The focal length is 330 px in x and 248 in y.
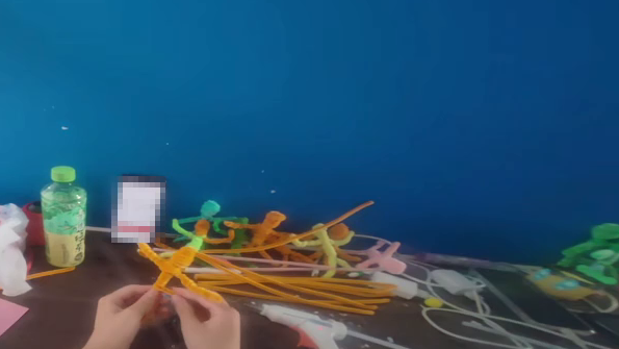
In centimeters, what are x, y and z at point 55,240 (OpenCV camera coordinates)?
(-31.3, 10.5, 36.9)

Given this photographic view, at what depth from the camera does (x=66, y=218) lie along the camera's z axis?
35.6 cm

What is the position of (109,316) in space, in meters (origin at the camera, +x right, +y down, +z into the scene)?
(-0.175, 0.187, 0.279)

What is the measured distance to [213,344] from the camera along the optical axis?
0.298 metres

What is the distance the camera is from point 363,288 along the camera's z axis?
2.012 ft

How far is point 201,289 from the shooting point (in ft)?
1.082

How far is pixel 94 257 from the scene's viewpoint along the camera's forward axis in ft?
1.537

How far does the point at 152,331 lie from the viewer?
35.3 cm

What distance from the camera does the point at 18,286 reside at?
285 mm

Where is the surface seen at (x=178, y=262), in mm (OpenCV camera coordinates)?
(-119, 119, 346)

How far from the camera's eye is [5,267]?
0.288 meters

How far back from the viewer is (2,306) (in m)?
0.280
